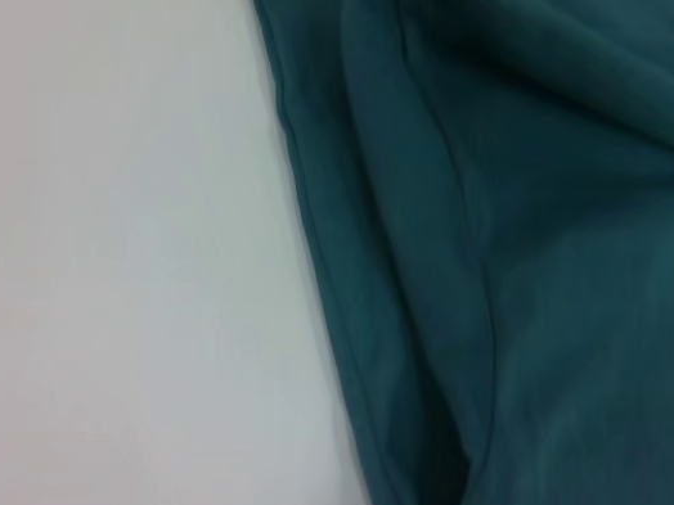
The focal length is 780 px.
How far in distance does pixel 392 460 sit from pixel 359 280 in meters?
0.06

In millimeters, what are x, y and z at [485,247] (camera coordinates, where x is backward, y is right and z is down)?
(-262, 50, -2)

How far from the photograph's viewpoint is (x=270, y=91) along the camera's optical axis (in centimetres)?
26.2

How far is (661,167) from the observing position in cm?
30.6

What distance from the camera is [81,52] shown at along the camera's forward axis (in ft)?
0.80

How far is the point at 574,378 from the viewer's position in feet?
0.83

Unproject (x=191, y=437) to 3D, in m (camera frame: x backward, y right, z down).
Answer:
(-0.209, -0.038, 0.049)

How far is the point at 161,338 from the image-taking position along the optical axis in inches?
8.52

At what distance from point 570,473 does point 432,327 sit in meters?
0.06

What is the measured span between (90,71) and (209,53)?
0.04 meters

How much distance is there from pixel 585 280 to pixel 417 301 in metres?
0.07

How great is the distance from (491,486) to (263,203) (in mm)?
108

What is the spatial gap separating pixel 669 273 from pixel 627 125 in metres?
0.06

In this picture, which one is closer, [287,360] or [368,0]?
[287,360]

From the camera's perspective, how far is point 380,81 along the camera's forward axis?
0.877ft

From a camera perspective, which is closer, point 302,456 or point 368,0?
point 302,456

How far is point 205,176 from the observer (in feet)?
0.79

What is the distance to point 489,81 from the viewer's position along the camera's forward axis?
29.5 cm

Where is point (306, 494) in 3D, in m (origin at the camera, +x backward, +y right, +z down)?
(-0.214, -0.008, 0.065)

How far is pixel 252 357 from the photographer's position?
22.3 cm
